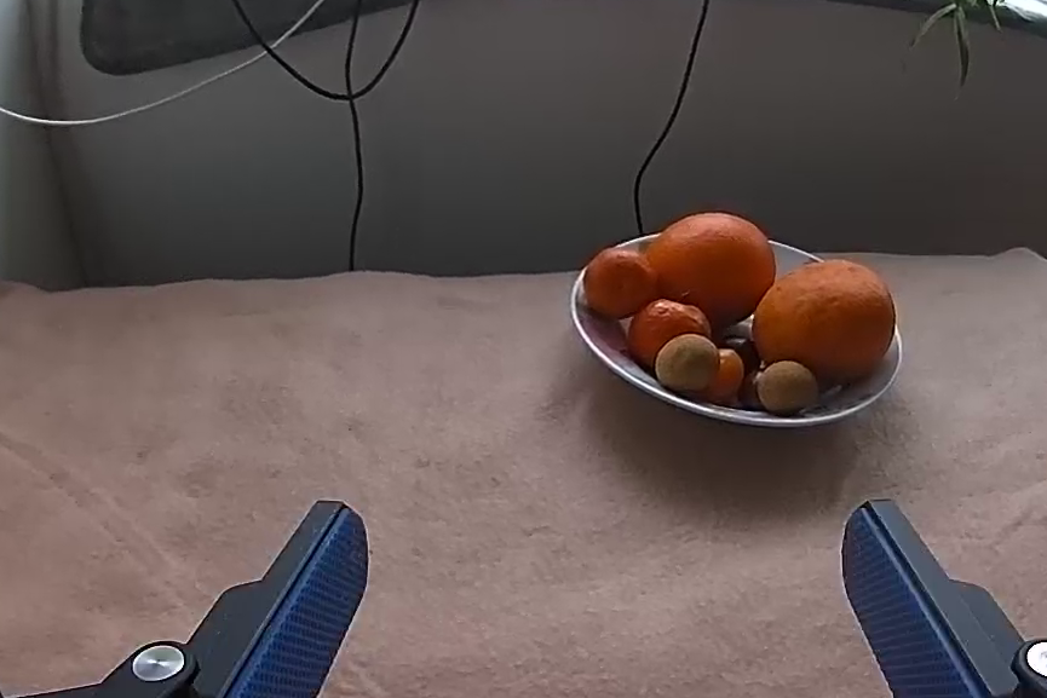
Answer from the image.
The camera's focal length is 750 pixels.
Looking through the camera, the bumpy orange at (832, 312) is about 33.7 centimetres away.
Looking through the camera, the plate is about 37.6 centimetres away.
The bumpy orange at (832, 312) is approximately 6.6 centimetres in width.
